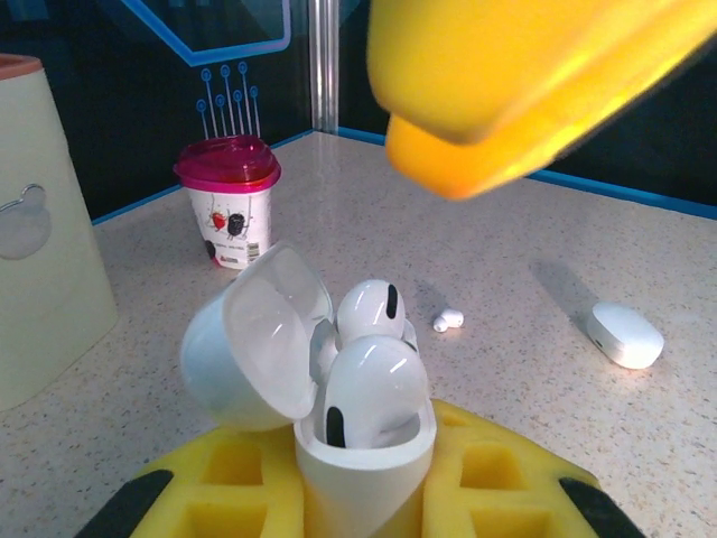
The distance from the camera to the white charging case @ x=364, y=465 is 0.055 meters.
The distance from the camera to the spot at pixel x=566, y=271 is 0.449 meters.
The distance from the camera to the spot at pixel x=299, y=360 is 0.068 meters.
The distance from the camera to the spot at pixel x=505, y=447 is 0.067 meters.
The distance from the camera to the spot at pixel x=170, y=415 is 0.293 meters.
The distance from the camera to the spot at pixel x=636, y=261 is 0.468 meters.
